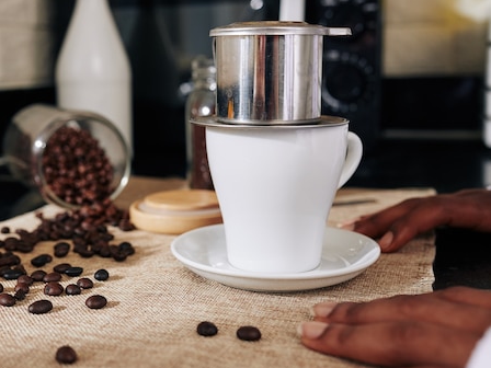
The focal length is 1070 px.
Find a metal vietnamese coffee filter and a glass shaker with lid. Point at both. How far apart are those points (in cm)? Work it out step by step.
Metal vietnamese coffee filter: pixel (270, 71), depth ≈ 73.9 cm
Glass shaker with lid: pixel (197, 131), depth ≈ 107.8 cm
Offset in the image plane ≈ 4.6 cm
Depth offset = 107.8 − 73.9 = 33.9 cm
Total distance = √(offset in the image plane² + depth offset²) = √(4.6² + 33.9²) = 34.2 cm
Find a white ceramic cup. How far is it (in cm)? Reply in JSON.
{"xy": [278, 188], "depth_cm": 74.2}
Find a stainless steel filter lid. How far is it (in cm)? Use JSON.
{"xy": [277, 29], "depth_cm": 73.4}
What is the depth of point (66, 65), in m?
1.356
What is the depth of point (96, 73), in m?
1.336
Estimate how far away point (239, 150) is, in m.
0.741
